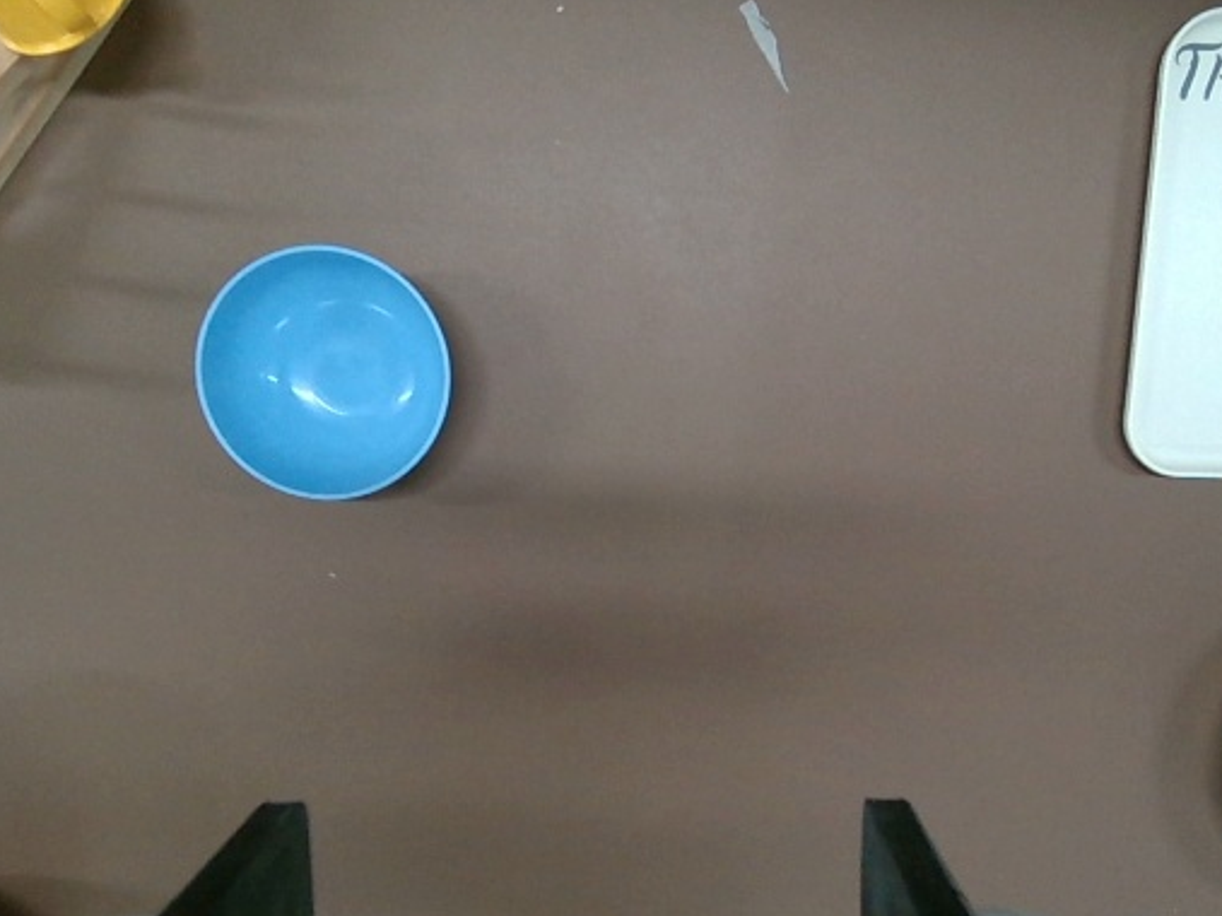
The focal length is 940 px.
- If I push the blue bowl at pixel x=321, y=353 from its right side, will it move away from the centre or toward the centre of the photo?
- away from the centre
- Suppose the image were accidentally flipped top-to-bottom. On which side of centre would the blue bowl at pixel x=321, y=353 then be, right or left?
- left
